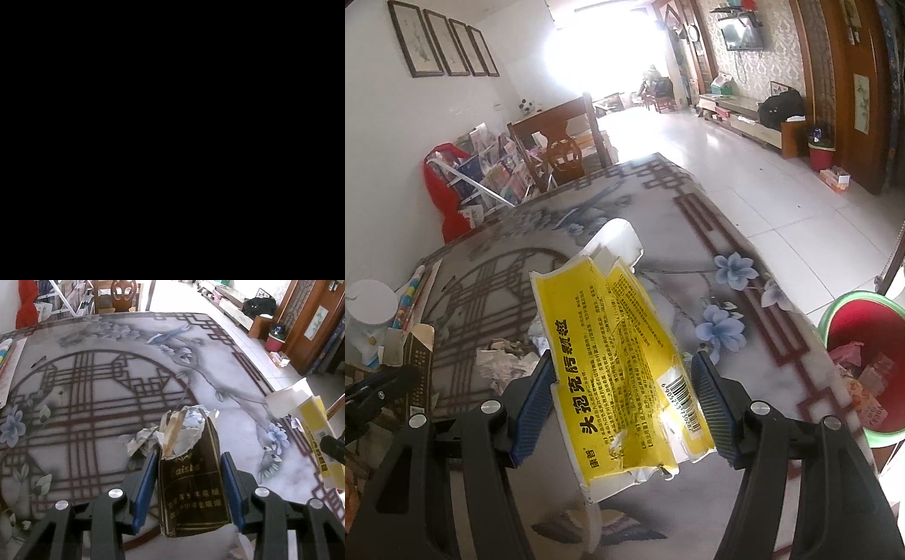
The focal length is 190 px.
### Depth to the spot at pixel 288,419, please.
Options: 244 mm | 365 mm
365 mm

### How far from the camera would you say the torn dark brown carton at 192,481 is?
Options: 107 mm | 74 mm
107 mm

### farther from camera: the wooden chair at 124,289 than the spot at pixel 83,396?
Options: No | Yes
Yes

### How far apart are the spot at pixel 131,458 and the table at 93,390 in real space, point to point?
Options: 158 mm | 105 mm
158 mm

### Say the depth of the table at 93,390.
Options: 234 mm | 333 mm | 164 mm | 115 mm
333 mm

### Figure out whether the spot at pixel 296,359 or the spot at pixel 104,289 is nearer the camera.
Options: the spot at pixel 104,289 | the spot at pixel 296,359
the spot at pixel 104,289

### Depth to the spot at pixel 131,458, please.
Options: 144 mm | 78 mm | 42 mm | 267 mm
267 mm

